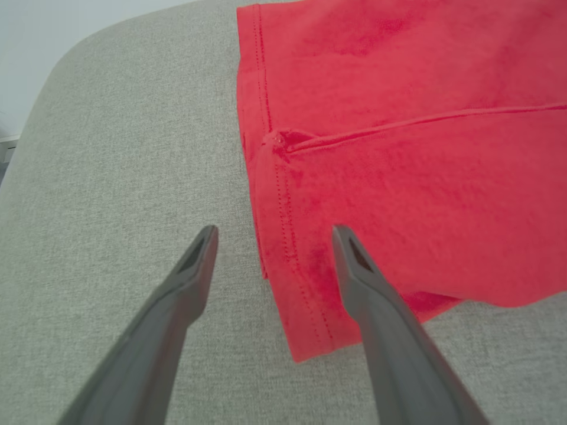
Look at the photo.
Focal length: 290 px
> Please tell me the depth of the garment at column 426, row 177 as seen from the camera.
Looks like 5.6 in.
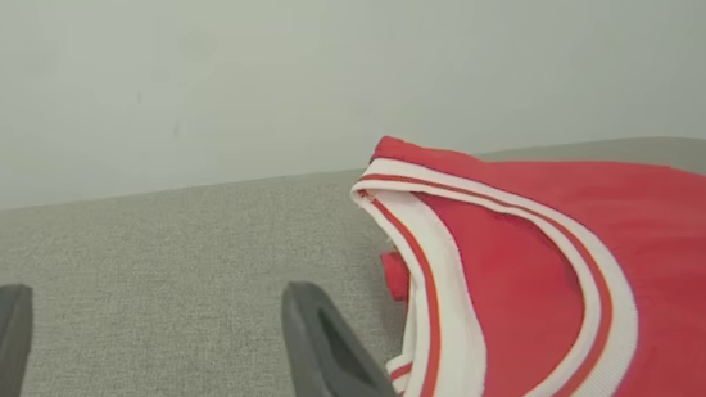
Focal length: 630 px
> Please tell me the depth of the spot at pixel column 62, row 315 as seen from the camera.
Looks like 11.9 in.
